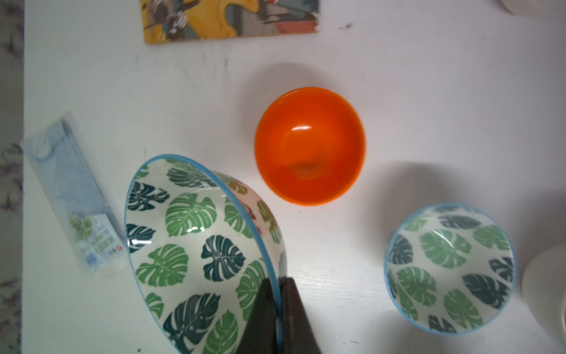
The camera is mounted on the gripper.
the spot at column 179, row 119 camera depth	26.8 cm
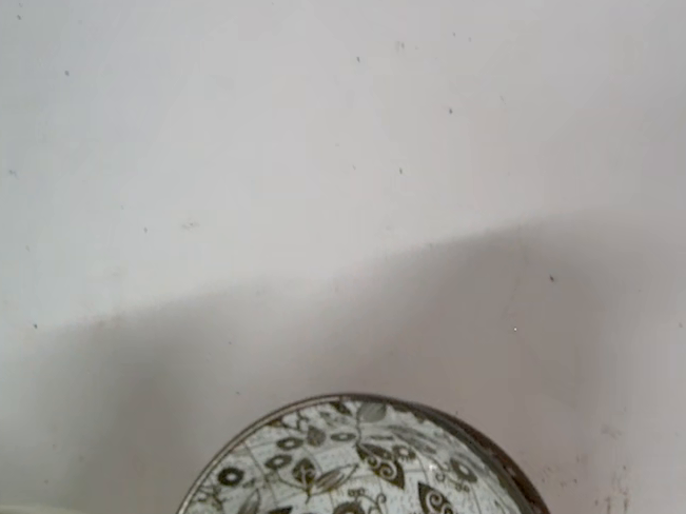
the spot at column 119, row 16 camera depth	36.2 cm
